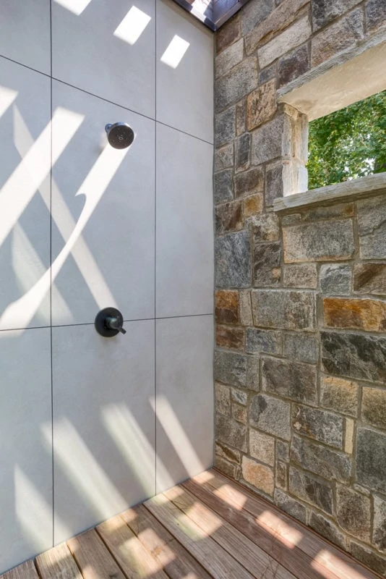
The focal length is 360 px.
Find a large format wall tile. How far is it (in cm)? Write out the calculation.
Pixel: (102, 212)
Endpoints: (93, 318), (97, 99)
Apparent size = √((97 − 93)² + (318 − 99)²) = 219 px
Real size ≈ 105.9 cm
Depth = focal length × real size ÷ apparent size = 360 × 105.9 ÷ 219 = 174.1 cm
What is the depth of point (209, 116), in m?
2.188
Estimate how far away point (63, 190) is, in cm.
161.6
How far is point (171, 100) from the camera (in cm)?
199.5
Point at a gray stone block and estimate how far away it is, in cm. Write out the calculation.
Pixel: (320, 459)
Endpoints: (290, 445), (350, 475)
Apparent size = √((350 − 290)² + (475 − 445)²) = 67 px
Real size ≈ 31.8 cm
Depth = focal length × real size ÷ apparent size = 360 × 31.8 ÷ 67 = 170.9 cm
